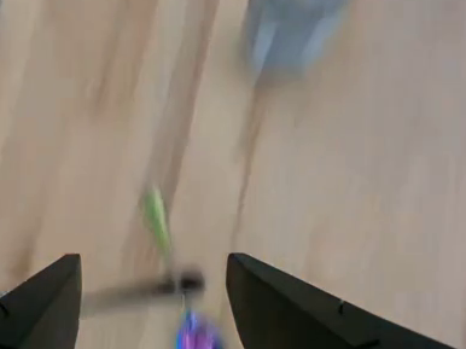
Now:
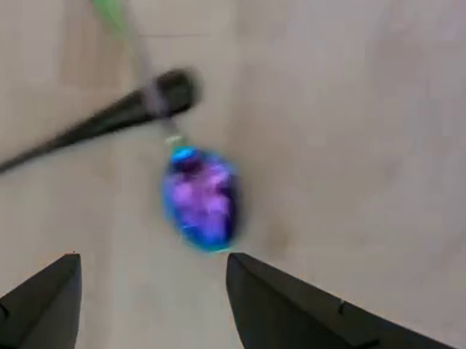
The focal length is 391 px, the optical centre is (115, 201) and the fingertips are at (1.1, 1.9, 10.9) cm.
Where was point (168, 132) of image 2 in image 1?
[182, 302]
